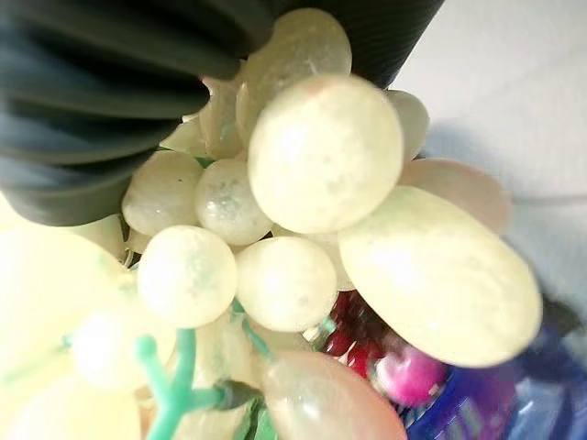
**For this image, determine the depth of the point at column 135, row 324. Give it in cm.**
The estimated depth of the point at column 135, row 324 from the camera is 6.0 cm.

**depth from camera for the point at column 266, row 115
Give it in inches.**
Measured from the camera, the point at column 266, row 115 is 2.4 in away.

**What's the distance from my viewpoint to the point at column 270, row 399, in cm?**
Measured from the camera, the point at column 270, row 399 is 6.5 cm away.

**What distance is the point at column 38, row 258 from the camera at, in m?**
Along the camera's viewing axis, the point at column 38, row 258 is 0.061 m out.

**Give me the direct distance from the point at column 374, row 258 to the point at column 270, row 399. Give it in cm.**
From the point at column 374, row 258 to the point at column 270, row 399 it is 3.8 cm.

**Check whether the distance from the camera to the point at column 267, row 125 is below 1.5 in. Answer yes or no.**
No.

